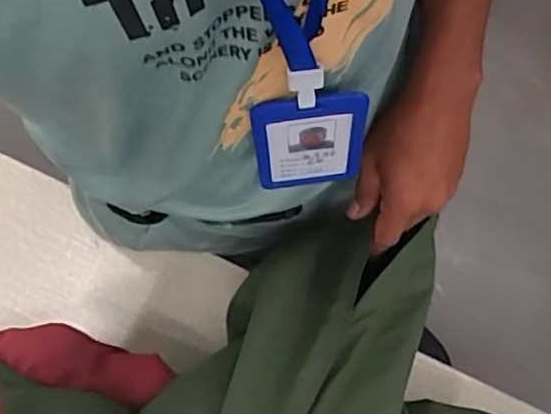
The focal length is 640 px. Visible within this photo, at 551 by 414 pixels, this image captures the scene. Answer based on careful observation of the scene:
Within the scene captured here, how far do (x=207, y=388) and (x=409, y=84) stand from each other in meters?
0.275

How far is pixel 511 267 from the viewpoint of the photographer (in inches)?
53.21

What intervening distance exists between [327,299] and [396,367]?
7.5 centimetres

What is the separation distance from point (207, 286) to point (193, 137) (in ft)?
0.861

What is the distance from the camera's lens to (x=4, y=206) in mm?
647

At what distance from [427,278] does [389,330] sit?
0.057 meters

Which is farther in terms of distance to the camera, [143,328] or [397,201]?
[143,328]

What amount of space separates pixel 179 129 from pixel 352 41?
10.8 centimetres

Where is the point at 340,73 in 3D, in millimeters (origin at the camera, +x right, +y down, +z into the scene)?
(37, -75, 356)

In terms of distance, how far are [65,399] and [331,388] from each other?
0.193 metres

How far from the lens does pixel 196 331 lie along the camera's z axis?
1.943 feet

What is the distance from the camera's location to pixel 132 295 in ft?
1.999

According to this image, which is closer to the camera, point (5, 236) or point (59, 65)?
point (59, 65)

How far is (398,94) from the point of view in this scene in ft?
1.531

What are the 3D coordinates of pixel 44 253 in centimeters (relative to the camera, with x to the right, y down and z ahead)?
(-22.3, 4.5, 63.0)

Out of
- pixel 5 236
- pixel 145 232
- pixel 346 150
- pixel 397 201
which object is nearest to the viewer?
pixel 346 150

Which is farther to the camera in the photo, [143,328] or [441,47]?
[143,328]

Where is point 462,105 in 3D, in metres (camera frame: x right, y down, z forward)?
(0.138, -0.075, 0.465)

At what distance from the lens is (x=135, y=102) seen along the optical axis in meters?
0.329

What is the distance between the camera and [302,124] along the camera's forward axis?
38.5cm

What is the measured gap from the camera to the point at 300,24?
30.1 centimetres

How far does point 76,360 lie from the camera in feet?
1.696

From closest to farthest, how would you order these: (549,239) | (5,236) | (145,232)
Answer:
(145,232), (5,236), (549,239)
